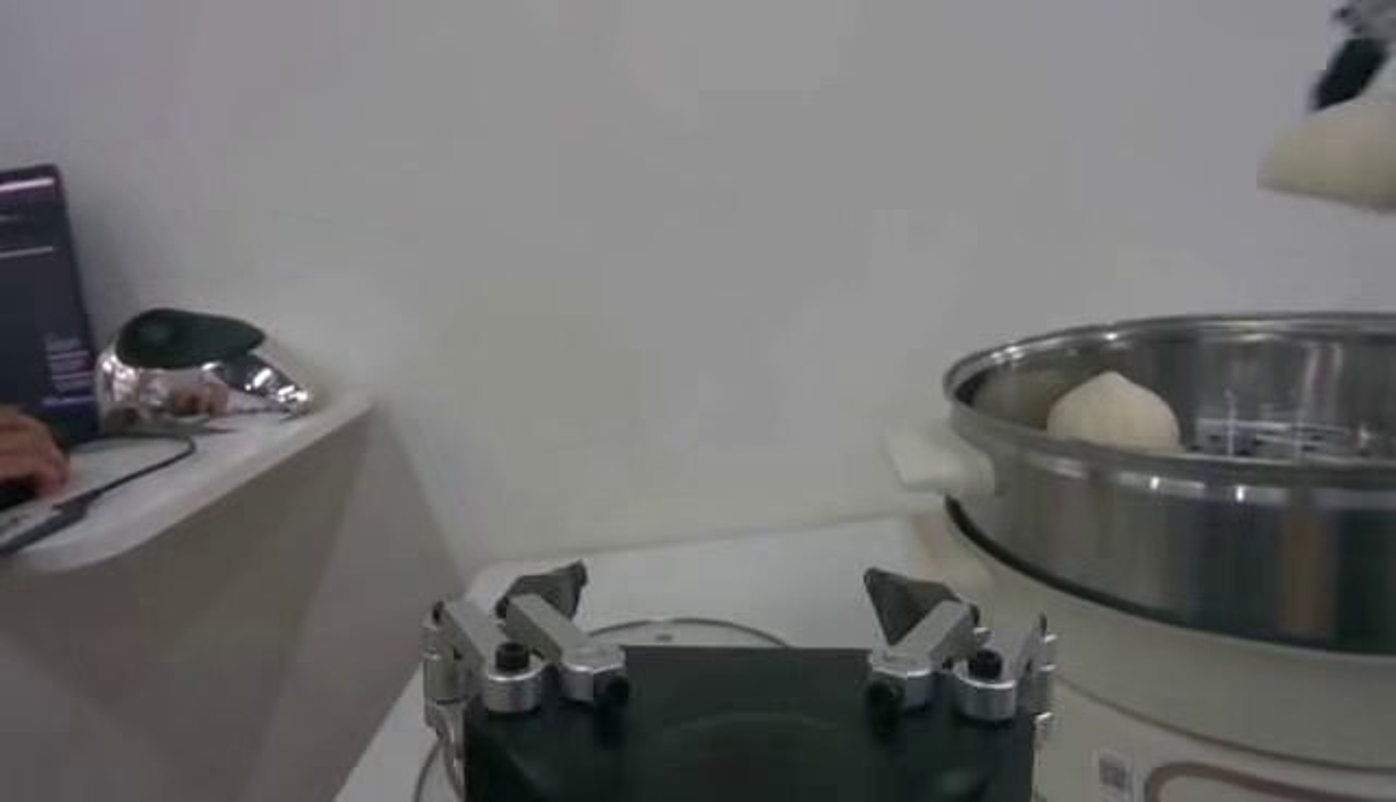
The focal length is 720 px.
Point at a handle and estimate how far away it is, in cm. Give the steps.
Position in the image: (943, 467)
Opposite edges: (899, 473), (979, 453)
Span in the image = √((979 − 899)² + (473 − 453)²) = 82 px
Real span ≈ 4.0 cm
Distance from the camera = focal length × real span / span in the image = 720 × 4.0 / 82 = 35.1 cm
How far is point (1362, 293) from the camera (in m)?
0.681
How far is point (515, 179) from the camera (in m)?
0.680
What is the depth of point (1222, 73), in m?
0.640
